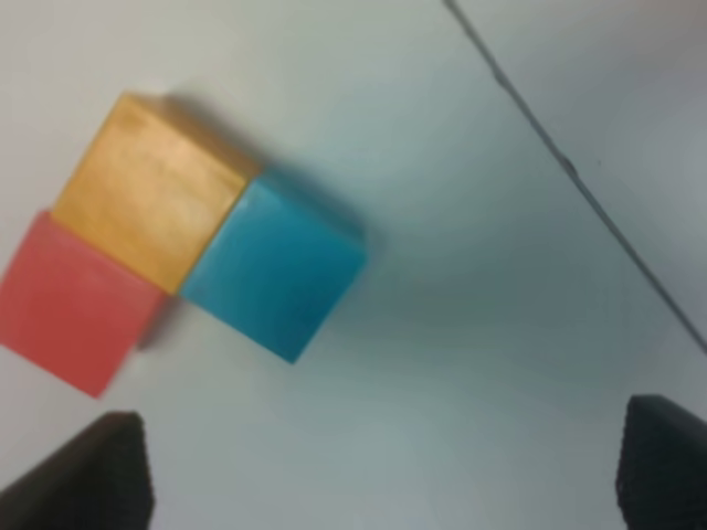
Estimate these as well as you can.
[request] Please tell me the depth of the spot at pixel (150, 298) as seen from the camera. Measure in cm. Roughly is fine. Answer in JSON.
[reply] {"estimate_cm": 20}
[request] From the viewpoint of this shot, is the spot at pixel (250, 478) under 10 centimeters away? Answer in JSON.
[reply] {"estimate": false}
[request] Can you measure the spot at pixel (169, 63) to the spot at pixel (250, 478), in cm? Roughly is fine. Answer in JSON.
[reply] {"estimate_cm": 15}
[request] What's the depth to the spot at pixel (391, 234), in cm? Roughly is fine. Answer in JSON.
[reply] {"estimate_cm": 23}
[request] What's the as-the-crow-flies distance from the spot at pixel (438, 43) to the spot at pixel (150, 298), in cm? Roughly is fine. Answer in JSON.
[reply] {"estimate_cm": 12}
